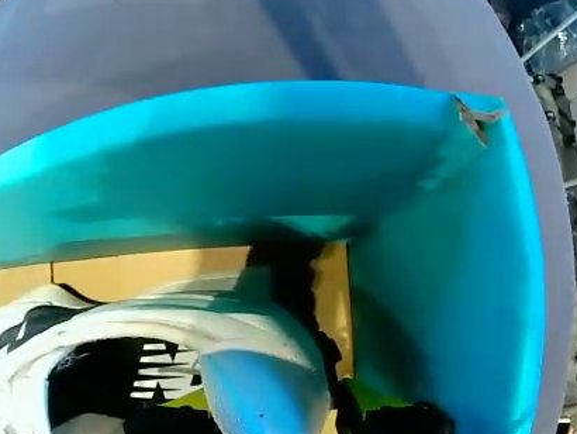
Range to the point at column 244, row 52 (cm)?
Around 21 centimetres.
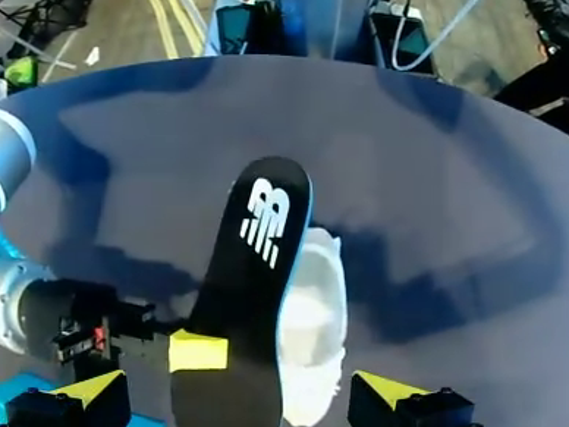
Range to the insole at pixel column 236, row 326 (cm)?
Around 18 centimetres.
